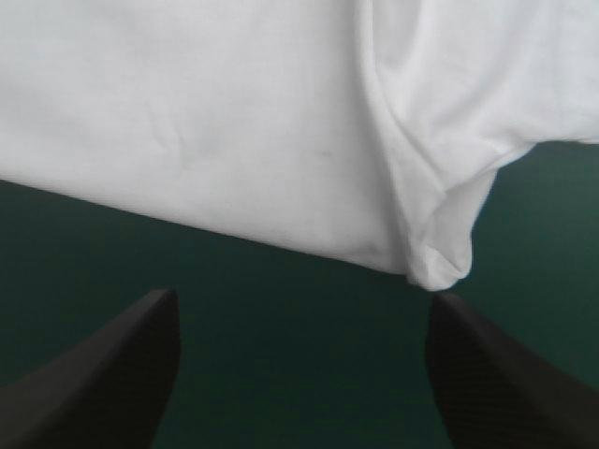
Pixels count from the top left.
The TCP, moving up or down in the tool frame to center on the white T-shirt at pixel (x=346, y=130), needs to go 0.04 m up.
In the pointing direction, the distance still to close between the jaws and the white T-shirt is 0.06 m.
